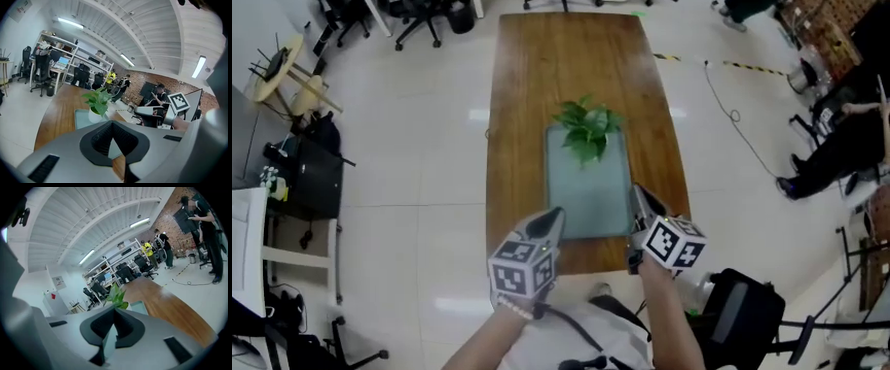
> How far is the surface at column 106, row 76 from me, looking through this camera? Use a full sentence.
The distance from the camera to the surface at column 106, row 76 is 3.33 m.
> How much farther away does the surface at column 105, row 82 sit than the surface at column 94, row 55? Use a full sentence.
How much farther the surface at column 105, row 82 is than the surface at column 94, row 55 from the camera: 0.98 m.
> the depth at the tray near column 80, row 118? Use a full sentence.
The estimated depth of the tray near column 80, row 118 from the camera is 0.31 m.
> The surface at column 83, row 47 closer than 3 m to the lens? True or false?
false
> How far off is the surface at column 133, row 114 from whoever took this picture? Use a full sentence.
The surface at column 133, row 114 lies at roughly 2.89 m from the camera.
